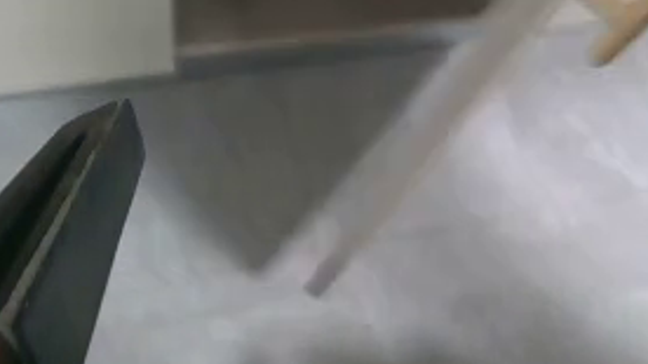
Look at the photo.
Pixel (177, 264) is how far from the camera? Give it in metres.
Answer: 0.801
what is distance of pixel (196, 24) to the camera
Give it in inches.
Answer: 29.6
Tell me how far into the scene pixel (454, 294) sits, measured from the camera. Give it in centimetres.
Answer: 84.6
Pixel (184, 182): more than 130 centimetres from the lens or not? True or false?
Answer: false
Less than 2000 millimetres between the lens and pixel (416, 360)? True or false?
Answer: true
